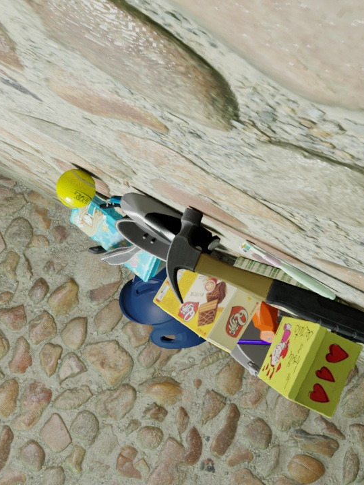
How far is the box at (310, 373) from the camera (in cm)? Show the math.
Opposite edges: (268, 347), (346, 381)
True size ≈ 13.4 cm
Apparent size = √((346 − 268)² + (381 − 347)²) = 85 px
Focal length ≈ 620 px
Distance from the camera = focal length × true size ÷ apparent size = 620 × 13.4 ÷ 85 = 97.7 cm
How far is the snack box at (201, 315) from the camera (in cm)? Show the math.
Opposite edges: (164, 281), (247, 328)
True size ≈ 17.5 cm
Apparent size = √((247 − 164)² + (328 − 281)²) = 95 px
Distance from the camera = focal length × true size ÷ apparent size = 620 × 17.5 ÷ 95 = 114.2 cm
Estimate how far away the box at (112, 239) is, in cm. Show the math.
Opposite edges: (72, 208), (154, 275)
True size ≈ 22.8 cm
Apparent size = √((154 − 72)² + (275 − 208)²) = 106 px
Distance from the camera = focal length × true size ÷ apparent size = 620 × 22.8 ÷ 106 = 133.4 cm
